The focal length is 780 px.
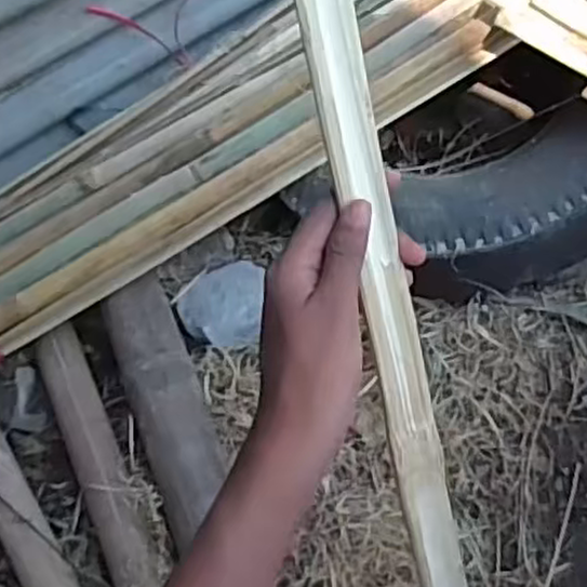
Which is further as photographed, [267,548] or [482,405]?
[482,405]

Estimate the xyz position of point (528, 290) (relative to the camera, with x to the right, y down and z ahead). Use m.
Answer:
(0.286, -0.005, 0.931)

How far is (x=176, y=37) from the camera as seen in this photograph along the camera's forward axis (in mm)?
1024

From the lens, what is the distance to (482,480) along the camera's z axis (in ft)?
2.892

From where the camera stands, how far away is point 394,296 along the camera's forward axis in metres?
0.420

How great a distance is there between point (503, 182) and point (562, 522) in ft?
1.219

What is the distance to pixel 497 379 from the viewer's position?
2.956 ft

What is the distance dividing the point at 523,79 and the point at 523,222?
0.485 m

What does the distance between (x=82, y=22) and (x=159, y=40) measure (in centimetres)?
9.6

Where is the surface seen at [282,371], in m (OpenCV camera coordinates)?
(-0.004, 0.035, 0.374)

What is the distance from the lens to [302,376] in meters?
0.371

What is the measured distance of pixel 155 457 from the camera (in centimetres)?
89.2

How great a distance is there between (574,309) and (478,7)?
1.235 ft

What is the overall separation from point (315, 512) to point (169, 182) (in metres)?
0.400

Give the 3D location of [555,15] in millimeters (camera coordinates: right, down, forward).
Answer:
(268, -285, 758)

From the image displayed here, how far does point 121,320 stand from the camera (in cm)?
94.9

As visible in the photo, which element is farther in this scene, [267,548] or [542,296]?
[542,296]

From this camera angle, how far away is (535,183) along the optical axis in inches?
32.61

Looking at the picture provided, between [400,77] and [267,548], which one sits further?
[400,77]

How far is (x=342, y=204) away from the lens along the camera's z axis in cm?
39.1

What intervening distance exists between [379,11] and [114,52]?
360 millimetres
